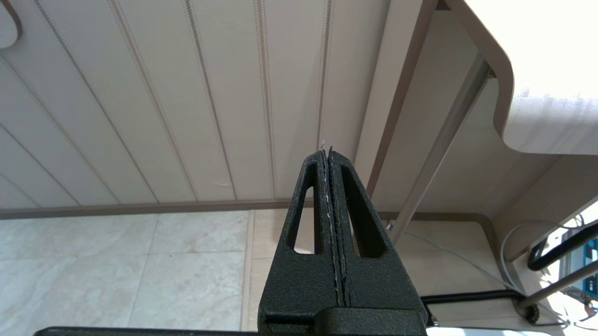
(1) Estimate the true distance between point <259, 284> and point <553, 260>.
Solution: Around 81.7 centimetres.
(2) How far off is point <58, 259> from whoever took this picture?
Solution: Around 95.9 centimetres.
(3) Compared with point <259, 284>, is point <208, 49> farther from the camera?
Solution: No.
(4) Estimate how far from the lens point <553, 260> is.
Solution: Around 81.9 centimetres.
